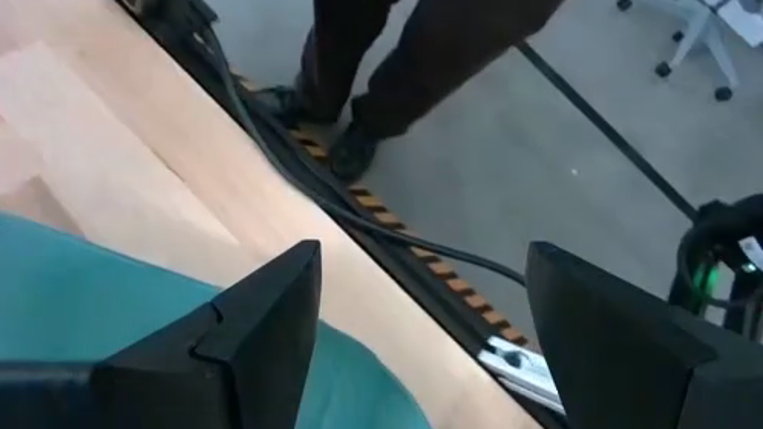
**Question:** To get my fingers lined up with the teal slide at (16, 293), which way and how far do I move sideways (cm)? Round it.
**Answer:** 17 centimetres to the left.

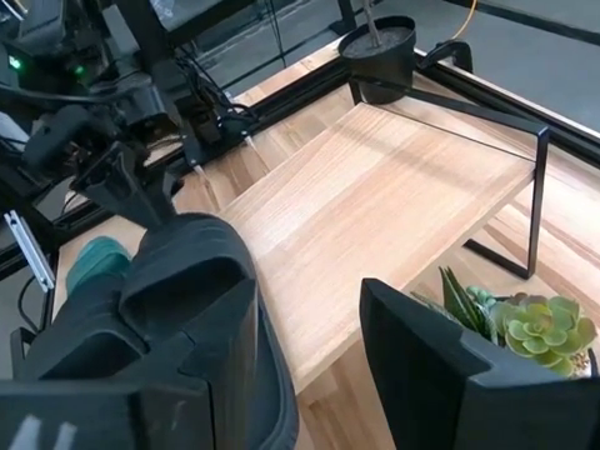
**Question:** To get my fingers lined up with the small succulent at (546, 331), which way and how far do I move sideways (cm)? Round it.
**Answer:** 18 centimetres to the right.

